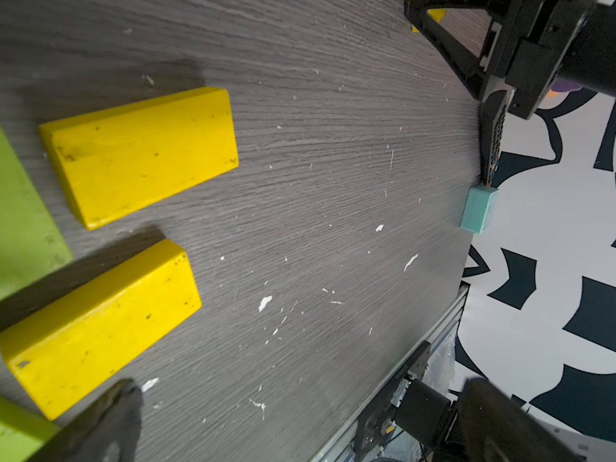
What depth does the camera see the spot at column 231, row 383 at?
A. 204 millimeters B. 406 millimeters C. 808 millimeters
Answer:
A
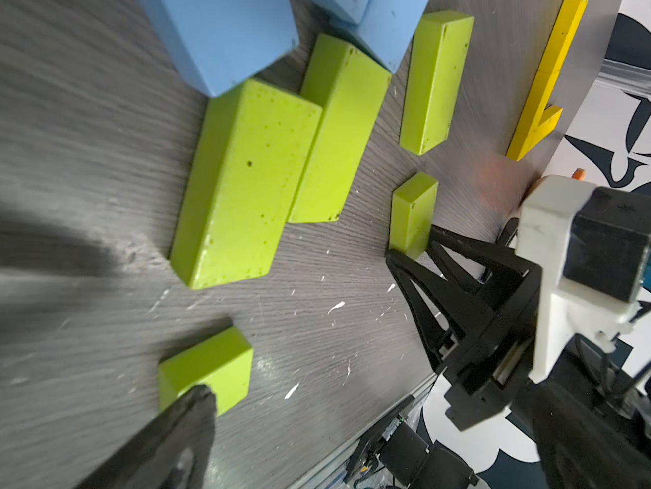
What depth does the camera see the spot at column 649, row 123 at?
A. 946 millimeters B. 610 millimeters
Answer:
B
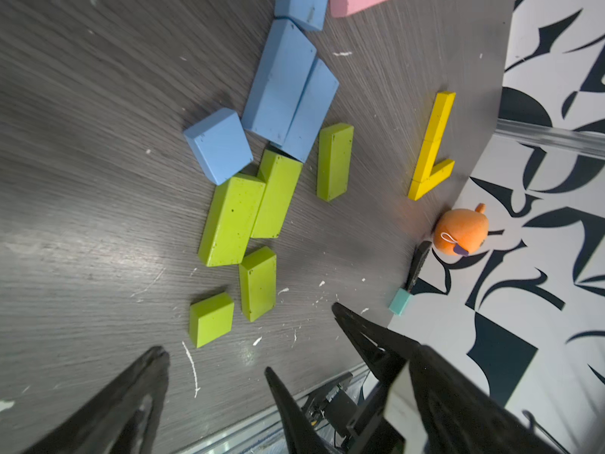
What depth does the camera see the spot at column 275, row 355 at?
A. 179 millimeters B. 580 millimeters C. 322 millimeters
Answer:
C
